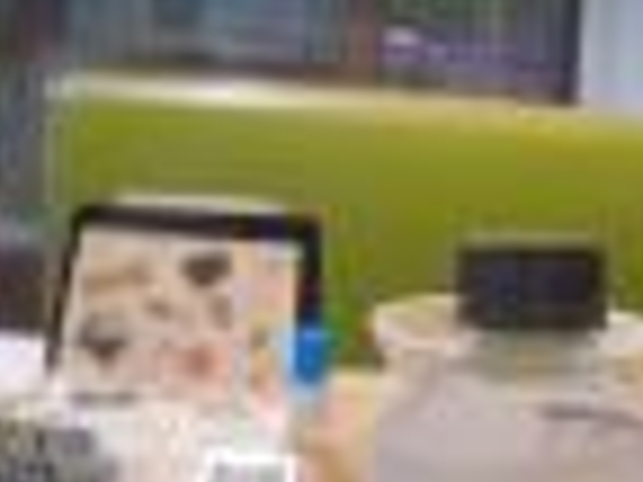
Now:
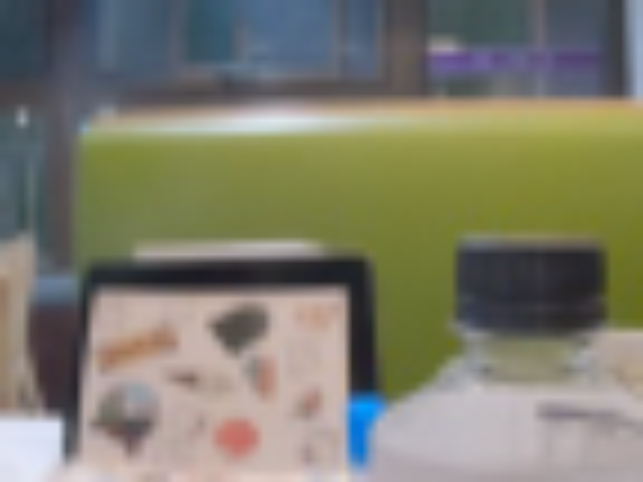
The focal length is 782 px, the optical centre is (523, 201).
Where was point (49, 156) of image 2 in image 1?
[12, 107]
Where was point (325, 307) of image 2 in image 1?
[281, 259]
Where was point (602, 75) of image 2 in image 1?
[551, 79]
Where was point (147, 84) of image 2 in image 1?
[112, 47]
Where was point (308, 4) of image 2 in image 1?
out of view
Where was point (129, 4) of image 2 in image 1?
out of view
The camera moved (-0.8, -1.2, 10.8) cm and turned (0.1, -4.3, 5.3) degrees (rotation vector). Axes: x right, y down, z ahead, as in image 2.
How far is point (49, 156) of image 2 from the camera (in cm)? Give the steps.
Same point in image 1: (12, 107)
Lens distortion: too large to triangulate
Estimated depth ≈ 258.4 cm
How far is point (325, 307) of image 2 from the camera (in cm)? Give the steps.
Same point in image 1: (281, 259)
Lens distortion: too large to triangulate
Estimated depth ≈ 58.2 cm
